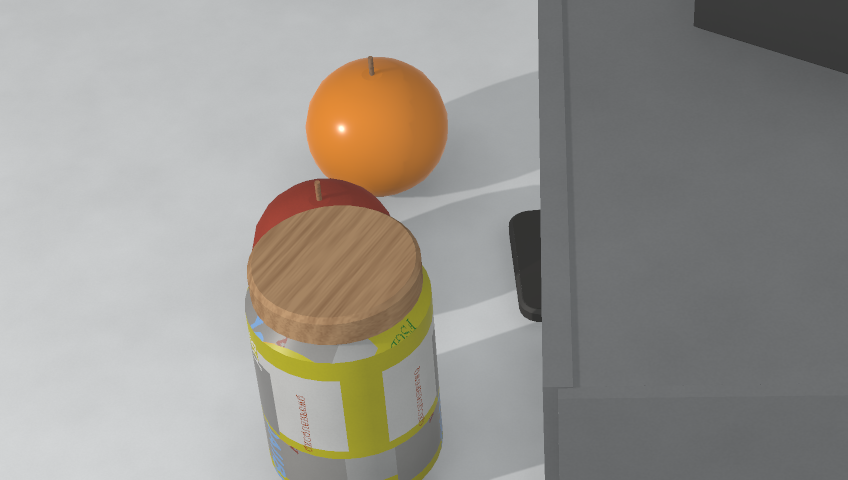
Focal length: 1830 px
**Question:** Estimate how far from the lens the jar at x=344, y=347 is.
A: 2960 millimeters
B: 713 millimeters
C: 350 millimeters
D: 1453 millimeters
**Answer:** B

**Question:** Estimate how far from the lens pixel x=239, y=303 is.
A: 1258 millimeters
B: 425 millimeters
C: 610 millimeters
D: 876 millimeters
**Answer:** D

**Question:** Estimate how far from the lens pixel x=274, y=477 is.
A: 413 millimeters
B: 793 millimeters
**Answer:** B

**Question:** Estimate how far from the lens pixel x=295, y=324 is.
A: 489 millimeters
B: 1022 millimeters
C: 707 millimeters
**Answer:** C

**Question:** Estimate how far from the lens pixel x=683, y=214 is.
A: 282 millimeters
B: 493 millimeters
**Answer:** B

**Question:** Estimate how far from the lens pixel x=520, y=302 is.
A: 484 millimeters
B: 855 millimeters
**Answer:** B

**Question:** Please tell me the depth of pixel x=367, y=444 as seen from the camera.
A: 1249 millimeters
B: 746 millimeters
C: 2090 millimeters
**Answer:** B

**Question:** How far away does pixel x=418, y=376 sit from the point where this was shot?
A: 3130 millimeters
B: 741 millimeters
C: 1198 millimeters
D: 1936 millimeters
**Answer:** B

